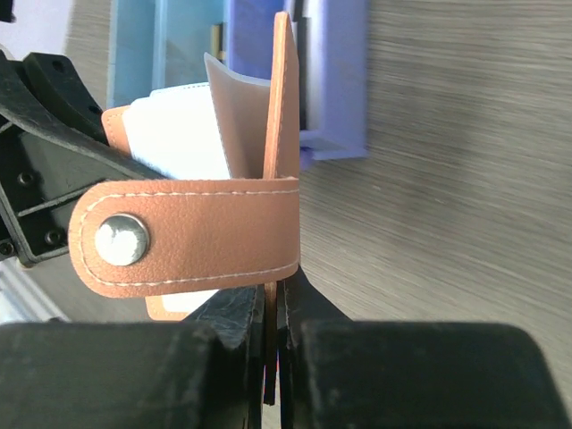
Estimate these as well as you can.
Q1. What's the front-to-back distance from the surface at 328,200 to the surface at 102,29, relative to the camera?
A1. 7.5 inches

Q2. distance camera the surface at 557,238
A2. 8.6 inches

Q3. From the surface at 557,238, how far is the surface at 58,373?
A3. 10.0 inches

Q4. Am I right that the surface at 3,154 is closer to the camera than the surface at 307,70, or not? Return a boolean.
A4. true

Q5. Estimate how far from the lens the surface at 51,248 is.
A5. 7.1 inches

Q6. what is distance of the surface at 58,373 to the camera
A6. 1.2 inches

Q7. Please compute the straight-line distance between the surface at 307,70 and the surface at 328,200.
A7. 3.9 inches

